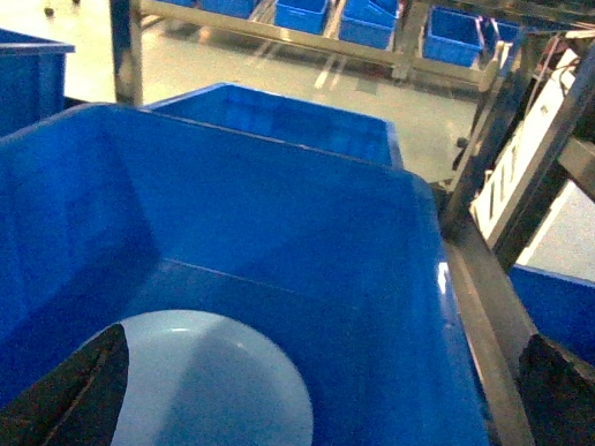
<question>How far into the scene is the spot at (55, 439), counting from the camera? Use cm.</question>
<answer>roughly 7.1 centimeters</answer>
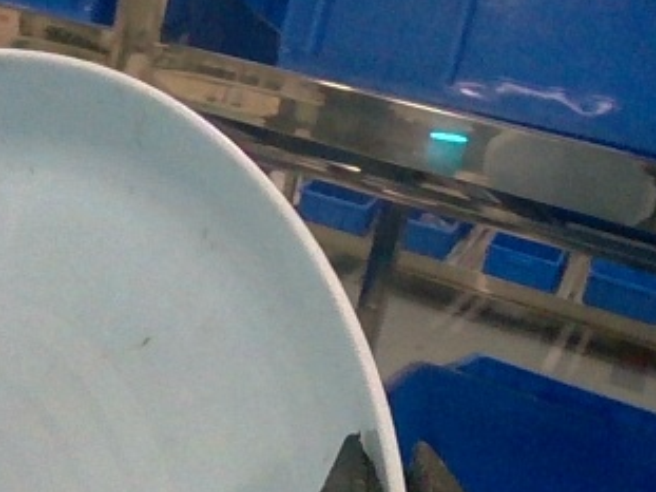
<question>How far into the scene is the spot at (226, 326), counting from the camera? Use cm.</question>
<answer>roughly 11.6 centimeters</answer>
